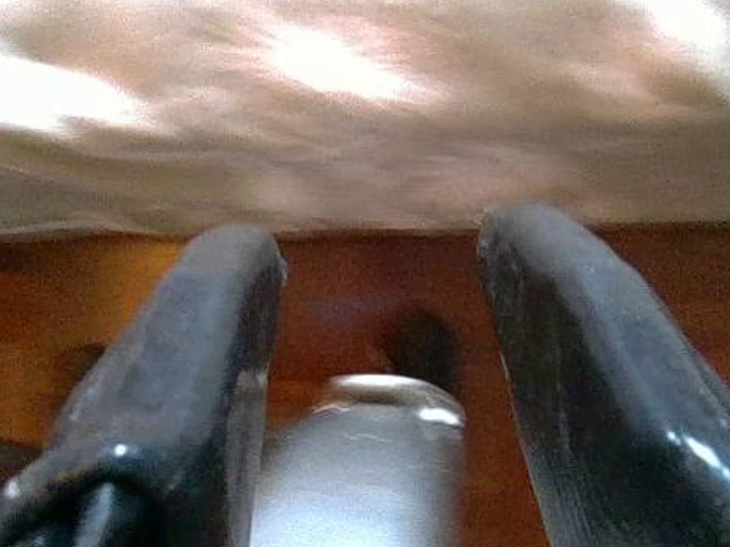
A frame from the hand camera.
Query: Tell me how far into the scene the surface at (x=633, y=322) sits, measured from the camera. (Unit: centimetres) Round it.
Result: 6
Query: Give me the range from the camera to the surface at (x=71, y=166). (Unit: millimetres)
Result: 304
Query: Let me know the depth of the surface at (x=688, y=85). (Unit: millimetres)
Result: 254
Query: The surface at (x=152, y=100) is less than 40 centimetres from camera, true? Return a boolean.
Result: True
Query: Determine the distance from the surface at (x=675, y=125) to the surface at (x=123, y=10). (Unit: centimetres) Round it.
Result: 24
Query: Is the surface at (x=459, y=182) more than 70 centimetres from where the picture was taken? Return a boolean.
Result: False
